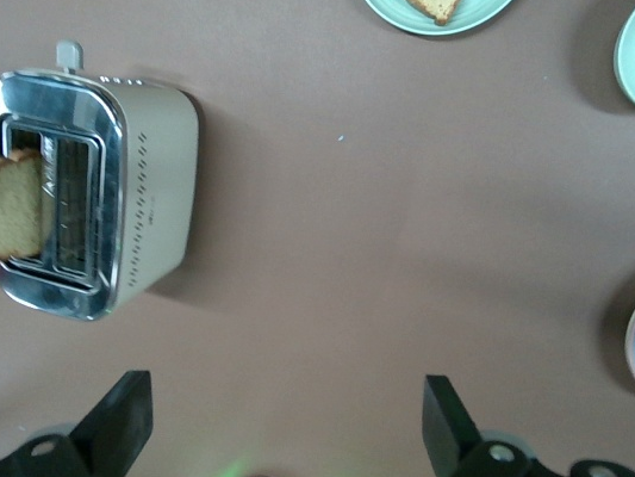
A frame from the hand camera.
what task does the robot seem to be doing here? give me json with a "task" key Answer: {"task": "moving bread between a toaster and a plate"}
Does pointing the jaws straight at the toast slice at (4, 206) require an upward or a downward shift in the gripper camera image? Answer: up
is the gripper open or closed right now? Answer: open, fingers wide apart
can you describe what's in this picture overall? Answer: it's a view looking down at a plain brownish-grey surface, with a white and silver toaster on the left that has a slice of bread sticking out of one slot. a mint green plate with a piece of bread on it is cut off at the top, and parts of other round items show at the right edge. two black gripper fingers poke in from the bottom.
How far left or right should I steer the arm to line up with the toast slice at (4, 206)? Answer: left: 286 millimeters
